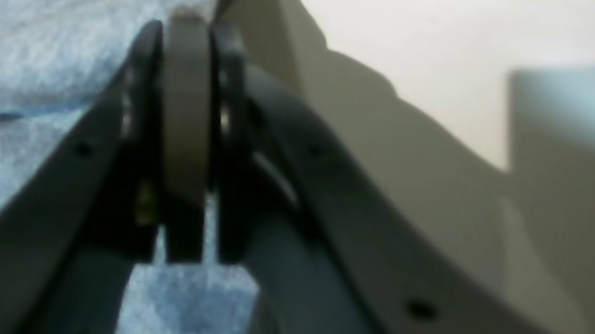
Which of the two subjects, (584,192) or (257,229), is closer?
(257,229)

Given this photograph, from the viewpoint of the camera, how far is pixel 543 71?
0.480 feet

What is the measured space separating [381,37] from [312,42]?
0.019 metres

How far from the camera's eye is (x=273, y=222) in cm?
8.8

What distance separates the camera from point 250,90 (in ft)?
0.319

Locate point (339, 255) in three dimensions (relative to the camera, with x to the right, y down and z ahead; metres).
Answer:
(0.005, 0.010, 0.069)

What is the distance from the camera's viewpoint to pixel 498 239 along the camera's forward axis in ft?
0.522

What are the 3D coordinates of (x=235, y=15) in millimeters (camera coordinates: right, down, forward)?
(-18, -44, 157)

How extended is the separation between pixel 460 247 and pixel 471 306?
100mm

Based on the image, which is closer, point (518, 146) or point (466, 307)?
point (466, 307)

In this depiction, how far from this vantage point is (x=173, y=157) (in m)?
0.090

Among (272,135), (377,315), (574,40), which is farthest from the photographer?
(574,40)

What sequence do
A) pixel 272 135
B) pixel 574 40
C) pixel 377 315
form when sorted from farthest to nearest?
pixel 574 40 → pixel 272 135 → pixel 377 315

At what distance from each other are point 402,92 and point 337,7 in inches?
1.15

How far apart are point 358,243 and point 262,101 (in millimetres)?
34

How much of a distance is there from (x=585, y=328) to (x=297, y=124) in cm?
10.8

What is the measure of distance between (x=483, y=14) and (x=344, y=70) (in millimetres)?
37

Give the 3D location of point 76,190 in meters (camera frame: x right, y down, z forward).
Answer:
(-0.031, 0.003, 0.073)

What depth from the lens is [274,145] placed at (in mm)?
87

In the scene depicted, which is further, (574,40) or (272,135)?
(574,40)

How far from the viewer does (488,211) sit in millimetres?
158

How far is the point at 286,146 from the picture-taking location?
0.085 meters

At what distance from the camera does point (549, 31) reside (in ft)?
0.473
